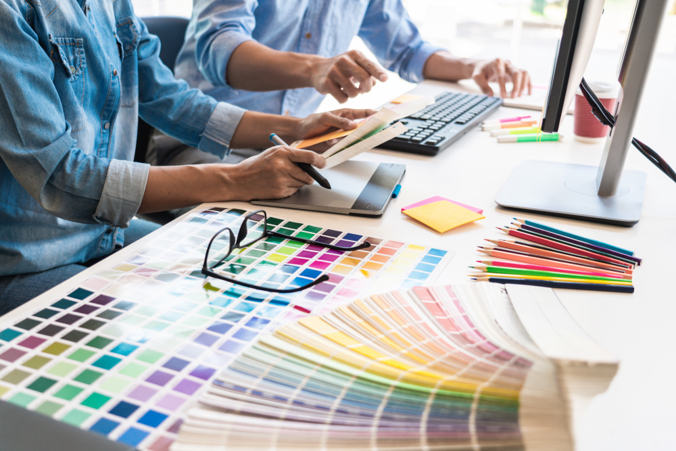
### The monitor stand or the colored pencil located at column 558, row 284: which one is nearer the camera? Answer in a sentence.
The colored pencil is nearer the lens.

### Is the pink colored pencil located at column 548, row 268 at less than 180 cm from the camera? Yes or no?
Yes

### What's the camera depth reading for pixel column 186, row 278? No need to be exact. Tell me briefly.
77 cm.

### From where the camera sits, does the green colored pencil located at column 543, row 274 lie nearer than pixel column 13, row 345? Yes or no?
No

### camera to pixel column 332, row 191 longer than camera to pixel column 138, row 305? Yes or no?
Yes

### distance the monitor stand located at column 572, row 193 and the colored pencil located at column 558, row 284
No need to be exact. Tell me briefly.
Around 23 cm, point to point.

